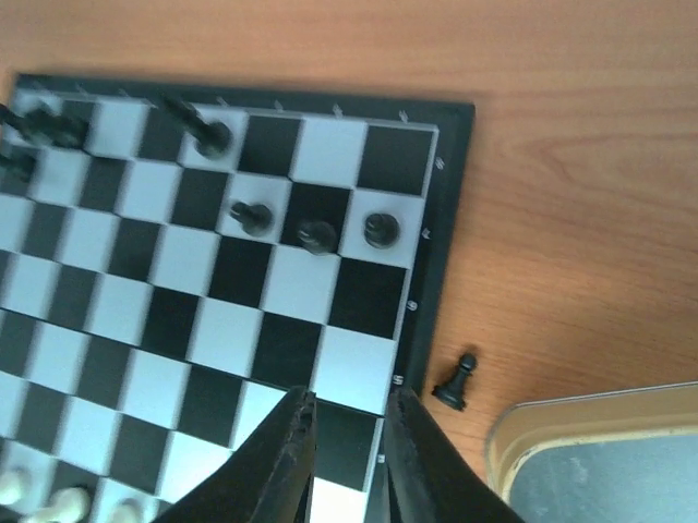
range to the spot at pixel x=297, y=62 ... 9.1 inches
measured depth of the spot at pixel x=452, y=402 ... 7.1 inches
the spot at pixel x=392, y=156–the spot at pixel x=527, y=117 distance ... 2.6 inches
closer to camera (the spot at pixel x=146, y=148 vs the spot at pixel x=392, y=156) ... The spot at pixel x=392, y=156
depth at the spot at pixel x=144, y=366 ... 8.3 inches
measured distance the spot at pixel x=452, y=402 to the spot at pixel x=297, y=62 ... 7.5 inches
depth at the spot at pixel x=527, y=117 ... 7.8 inches
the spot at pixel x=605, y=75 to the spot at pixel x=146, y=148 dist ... 9.0 inches
